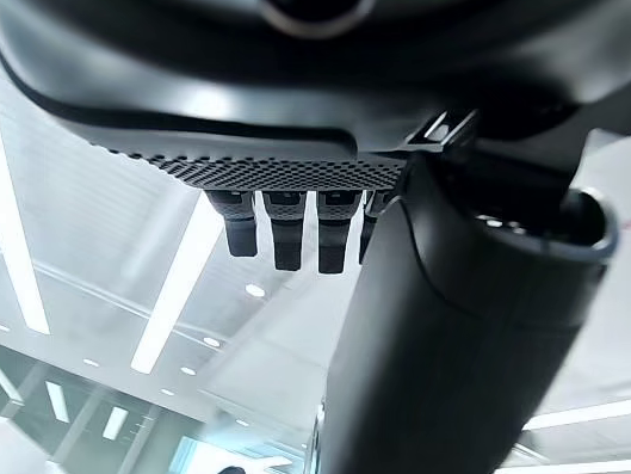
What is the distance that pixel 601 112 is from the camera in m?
0.057

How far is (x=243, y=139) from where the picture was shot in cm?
6.7

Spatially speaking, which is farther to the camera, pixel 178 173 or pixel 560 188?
pixel 178 173

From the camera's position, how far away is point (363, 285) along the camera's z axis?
74 mm

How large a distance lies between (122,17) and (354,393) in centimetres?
7.4

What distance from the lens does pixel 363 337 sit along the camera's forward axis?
71mm

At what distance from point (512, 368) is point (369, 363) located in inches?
0.94

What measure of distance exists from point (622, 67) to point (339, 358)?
0.225 ft

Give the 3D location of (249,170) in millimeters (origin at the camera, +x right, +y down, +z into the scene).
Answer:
(-15, -15, 83)

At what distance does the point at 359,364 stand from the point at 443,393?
0.017 meters

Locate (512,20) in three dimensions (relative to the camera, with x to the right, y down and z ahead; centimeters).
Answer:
(2.6, -2.8, 5.0)

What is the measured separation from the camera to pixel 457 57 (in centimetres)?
5.4

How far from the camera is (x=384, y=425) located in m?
0.064

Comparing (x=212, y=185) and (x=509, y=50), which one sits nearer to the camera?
(x=509, y=50)

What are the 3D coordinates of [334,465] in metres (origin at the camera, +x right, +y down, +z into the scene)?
(0.004, 0.050, 0.077)

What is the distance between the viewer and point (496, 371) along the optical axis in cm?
5.6

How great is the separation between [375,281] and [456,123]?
31 mm

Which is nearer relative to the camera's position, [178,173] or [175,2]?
[175,2]

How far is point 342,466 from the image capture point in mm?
75

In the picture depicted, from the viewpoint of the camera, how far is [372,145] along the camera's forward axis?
6.6 centimetres
